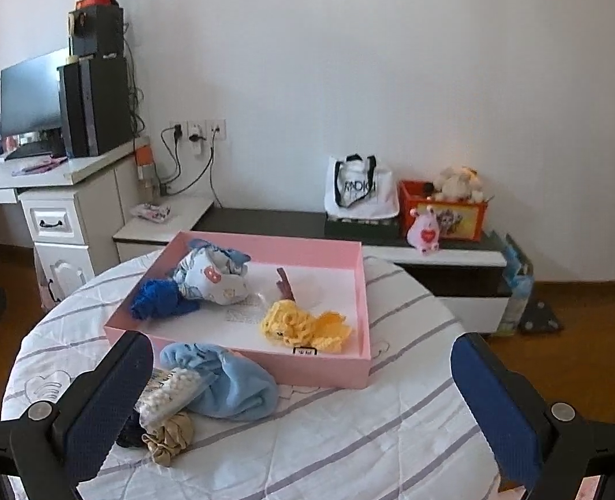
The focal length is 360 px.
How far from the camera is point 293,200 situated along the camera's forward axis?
5.102 feet

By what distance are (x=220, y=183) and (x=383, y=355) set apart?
1.310 m

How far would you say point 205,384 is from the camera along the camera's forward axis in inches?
11.97

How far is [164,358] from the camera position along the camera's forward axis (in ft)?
1.070

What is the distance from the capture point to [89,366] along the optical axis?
13.48 inches

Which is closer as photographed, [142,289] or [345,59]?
[142,289]

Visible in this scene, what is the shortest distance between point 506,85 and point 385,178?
700 mm

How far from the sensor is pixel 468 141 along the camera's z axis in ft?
4.473

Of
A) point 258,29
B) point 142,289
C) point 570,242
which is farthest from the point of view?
point 570,242

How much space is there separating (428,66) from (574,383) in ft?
4.805

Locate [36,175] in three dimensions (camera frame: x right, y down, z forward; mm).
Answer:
(-1044, -274, 1059)

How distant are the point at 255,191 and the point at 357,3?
0.919 m

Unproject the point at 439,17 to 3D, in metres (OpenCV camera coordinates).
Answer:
(0.539, -0.924, 1.138)

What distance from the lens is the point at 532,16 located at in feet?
3.487

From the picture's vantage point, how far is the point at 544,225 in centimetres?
150.6

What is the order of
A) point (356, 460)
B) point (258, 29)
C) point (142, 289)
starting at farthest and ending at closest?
point (258, 29)
point (142, 289)
point (356, 460)

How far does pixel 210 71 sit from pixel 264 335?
1292 millimetres

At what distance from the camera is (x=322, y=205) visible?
1556 millimetres

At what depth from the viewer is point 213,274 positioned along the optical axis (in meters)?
0.407

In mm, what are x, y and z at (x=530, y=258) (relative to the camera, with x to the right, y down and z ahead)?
(1161, 55, 1600)

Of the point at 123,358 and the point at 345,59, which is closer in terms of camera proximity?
the point at 123,358

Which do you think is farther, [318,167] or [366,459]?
[318,167]

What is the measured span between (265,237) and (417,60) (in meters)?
1.129
